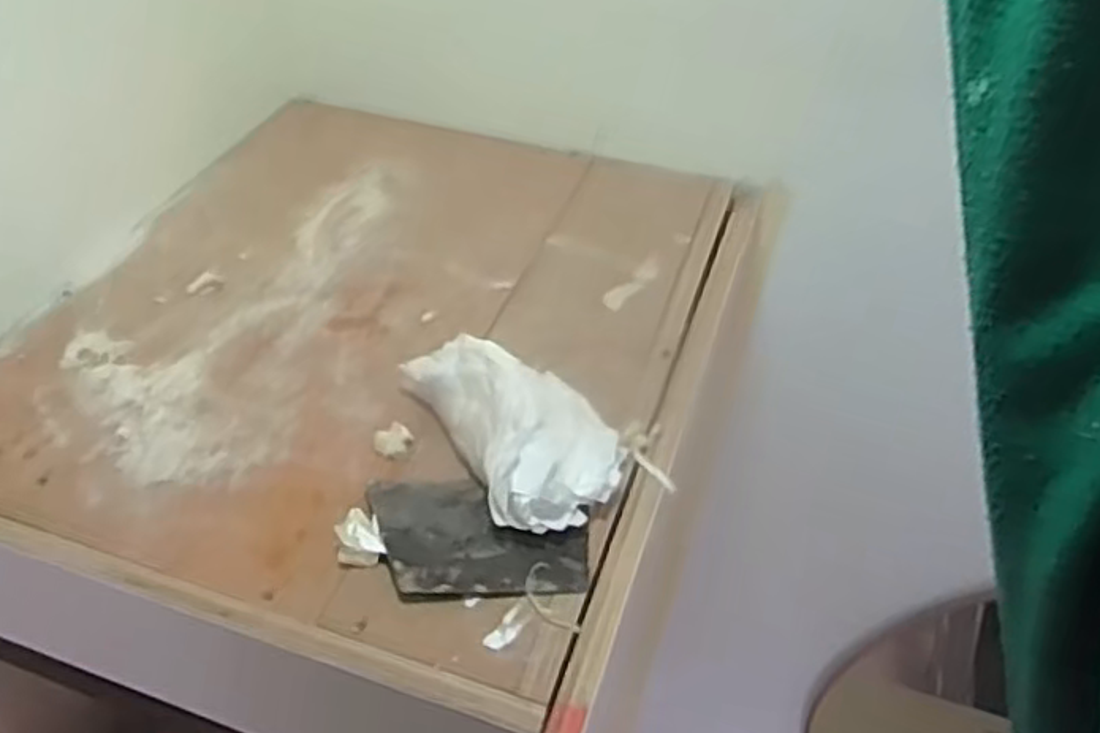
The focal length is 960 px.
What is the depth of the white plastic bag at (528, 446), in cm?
64.6
